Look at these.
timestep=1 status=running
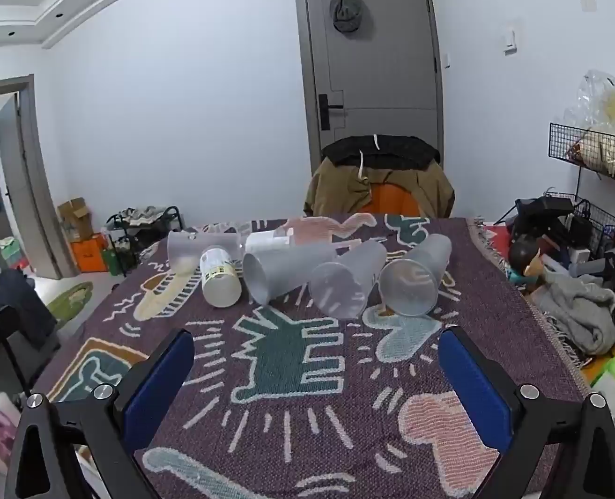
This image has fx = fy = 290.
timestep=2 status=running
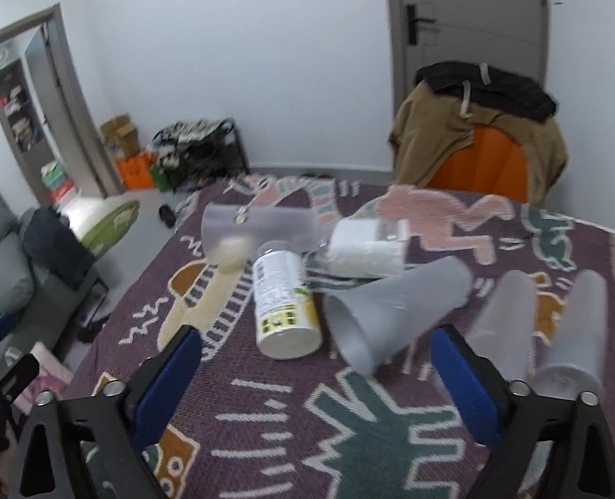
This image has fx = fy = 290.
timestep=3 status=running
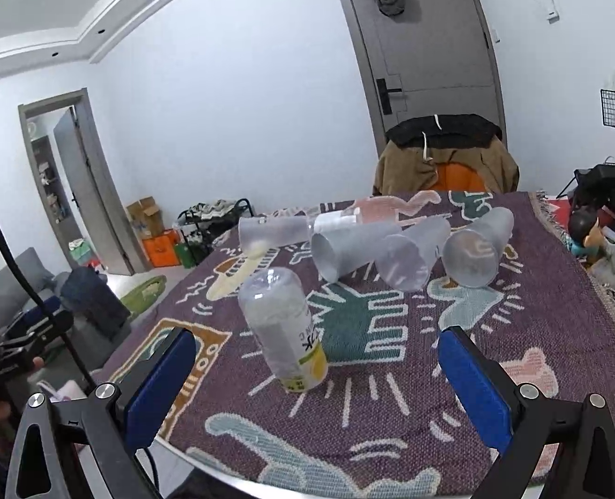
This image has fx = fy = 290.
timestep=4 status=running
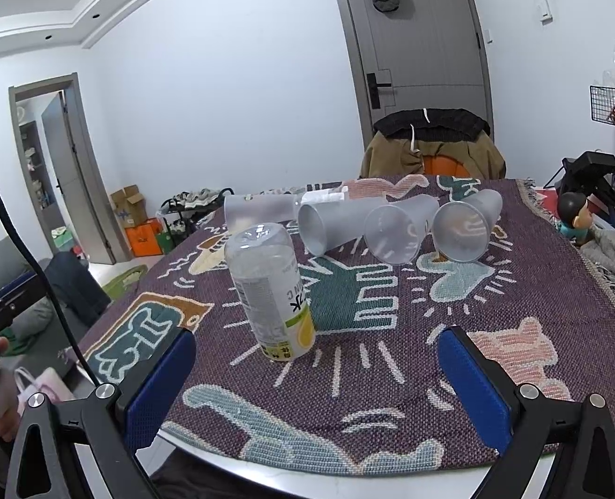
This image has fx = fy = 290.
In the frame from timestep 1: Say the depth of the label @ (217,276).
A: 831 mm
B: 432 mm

B

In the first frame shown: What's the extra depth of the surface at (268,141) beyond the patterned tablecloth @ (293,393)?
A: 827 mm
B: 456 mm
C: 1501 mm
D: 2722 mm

C

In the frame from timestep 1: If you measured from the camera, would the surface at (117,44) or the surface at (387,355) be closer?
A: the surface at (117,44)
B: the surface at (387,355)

B

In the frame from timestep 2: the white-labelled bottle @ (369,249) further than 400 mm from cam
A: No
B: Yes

A

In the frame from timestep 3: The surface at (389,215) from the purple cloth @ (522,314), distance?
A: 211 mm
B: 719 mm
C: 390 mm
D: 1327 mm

C

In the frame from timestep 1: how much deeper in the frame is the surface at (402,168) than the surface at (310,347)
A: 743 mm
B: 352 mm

A

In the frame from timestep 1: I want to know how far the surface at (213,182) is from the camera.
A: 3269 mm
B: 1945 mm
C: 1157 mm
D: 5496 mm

B

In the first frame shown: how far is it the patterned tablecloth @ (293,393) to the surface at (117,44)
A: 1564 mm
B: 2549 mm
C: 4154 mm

B

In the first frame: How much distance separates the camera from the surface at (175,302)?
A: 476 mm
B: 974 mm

A

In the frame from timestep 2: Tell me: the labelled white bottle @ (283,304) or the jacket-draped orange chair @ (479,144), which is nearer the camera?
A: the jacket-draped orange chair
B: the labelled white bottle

B

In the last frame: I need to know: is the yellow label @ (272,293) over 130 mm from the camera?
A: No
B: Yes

B

